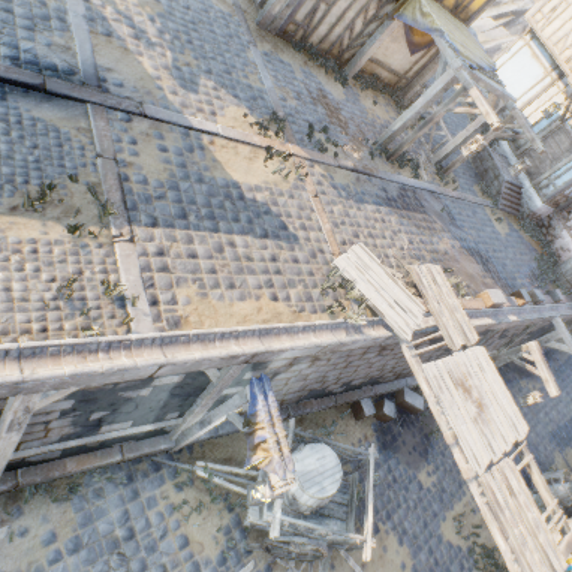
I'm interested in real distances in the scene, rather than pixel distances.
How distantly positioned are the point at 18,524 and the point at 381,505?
7223 mm

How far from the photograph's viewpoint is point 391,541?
1090 centimetres

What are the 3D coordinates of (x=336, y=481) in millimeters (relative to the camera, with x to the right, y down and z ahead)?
(921, 3360, 8482)

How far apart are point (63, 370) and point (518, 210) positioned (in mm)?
16674

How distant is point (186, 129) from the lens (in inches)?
337

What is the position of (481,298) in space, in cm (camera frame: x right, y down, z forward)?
(501, 31, 1172)

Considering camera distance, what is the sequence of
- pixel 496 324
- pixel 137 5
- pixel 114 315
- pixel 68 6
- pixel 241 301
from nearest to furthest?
pixel 114 315 → pixel 241 301 → pixel 68 6 → pixel 137 5 → pixel 496 324

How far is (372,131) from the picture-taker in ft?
43.3

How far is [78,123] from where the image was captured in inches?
287

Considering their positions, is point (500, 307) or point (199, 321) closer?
point (199, 321)

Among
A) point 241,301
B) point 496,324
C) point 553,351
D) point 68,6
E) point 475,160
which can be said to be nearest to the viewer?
point 241,301

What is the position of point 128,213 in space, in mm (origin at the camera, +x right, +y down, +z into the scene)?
(-2154, -1036, 6949)

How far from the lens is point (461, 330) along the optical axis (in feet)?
33.3

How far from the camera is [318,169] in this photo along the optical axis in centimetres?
1047

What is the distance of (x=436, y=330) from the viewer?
9.94m

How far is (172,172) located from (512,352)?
33.8 feet

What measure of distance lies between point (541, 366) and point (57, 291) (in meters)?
11.6

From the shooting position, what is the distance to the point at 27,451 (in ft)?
23.1

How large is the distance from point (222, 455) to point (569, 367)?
16.4 m

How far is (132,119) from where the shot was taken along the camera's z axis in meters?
7.92

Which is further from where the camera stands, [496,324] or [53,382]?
[496,324]

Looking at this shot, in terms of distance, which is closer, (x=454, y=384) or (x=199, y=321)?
(x=199, y=321)

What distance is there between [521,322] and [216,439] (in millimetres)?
8988
